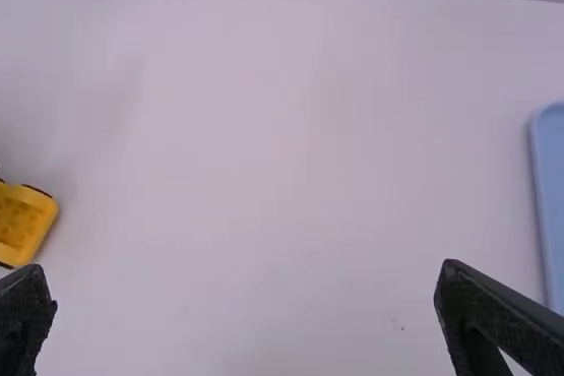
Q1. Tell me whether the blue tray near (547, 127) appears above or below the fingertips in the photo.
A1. Above

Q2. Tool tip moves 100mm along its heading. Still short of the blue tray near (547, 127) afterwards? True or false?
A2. True

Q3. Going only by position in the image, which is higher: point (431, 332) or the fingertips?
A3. The fingertips

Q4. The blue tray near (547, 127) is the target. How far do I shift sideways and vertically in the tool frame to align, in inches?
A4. Right: 10.2in / down: 2.5in

